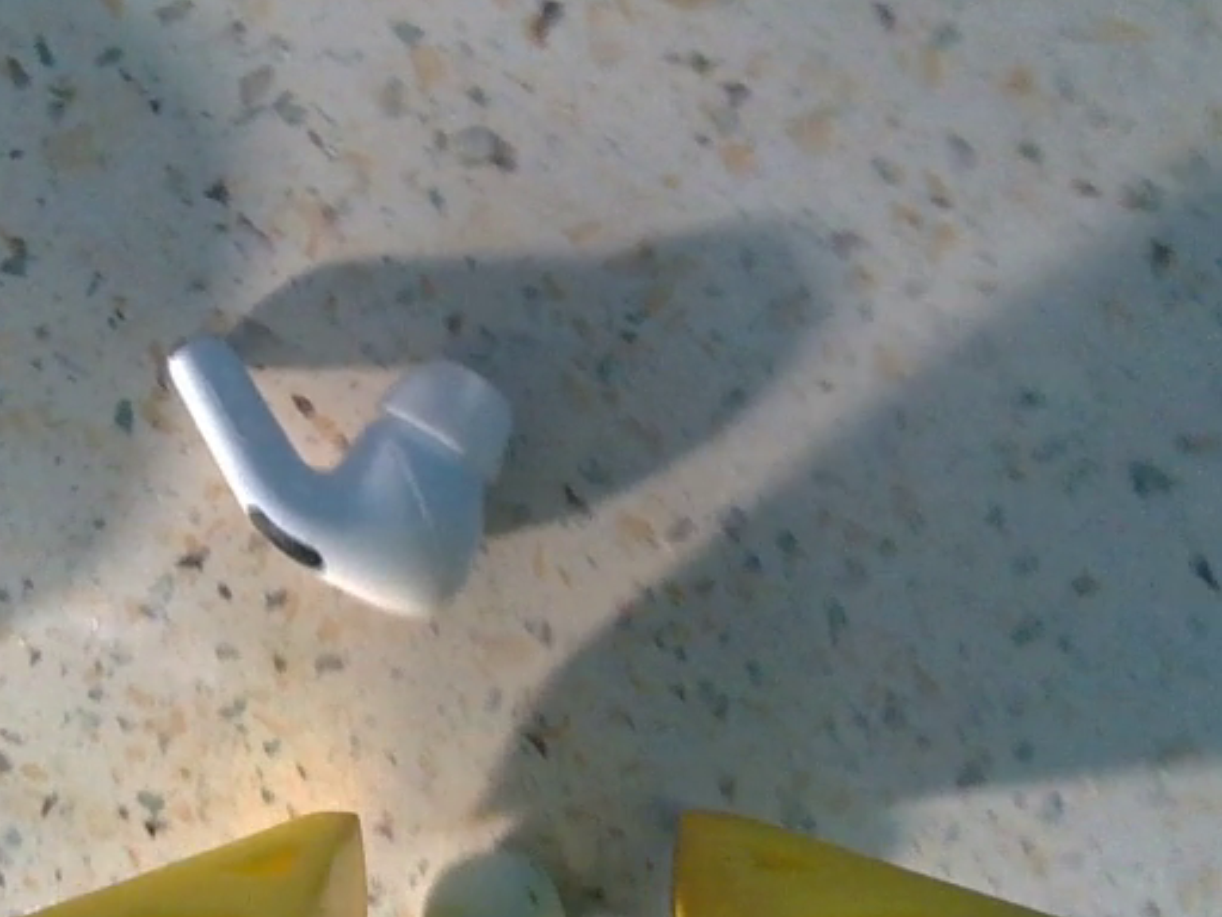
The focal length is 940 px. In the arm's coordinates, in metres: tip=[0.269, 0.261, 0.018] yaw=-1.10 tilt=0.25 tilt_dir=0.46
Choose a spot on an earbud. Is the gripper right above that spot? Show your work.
Earbud: at (387, 521)
Spot straight below the gripper: (518, 850)
Gap right in the picture: about -0.010 m
Gap up in the picture: about 0.037 m
Picture right, in the arm's axes = (cos(yaw), sin(yaw)) = (cos(-1.10), sin(-1.10)) = (0.454, -0.891)
Picture up, in the arm's axes = (-sin(yaw), cos(yaw)) = (0.891, 0.454)
Move = gap right * picture right + gap up * picture up = -0.010 * (0.454, -0.891) + 0.037 * (0.891, 0.454) = (0.028, 0.026) m
Goal = tip + move = (0.269, 0.261) + (0.028, 0.026) = (0.297, 0.287) m
Distance to move = sqrt(0.028^2 + 0.026^2) = 0.038 m
Lined up (within 0.02 m)? 0.038 >= 0.02, so no
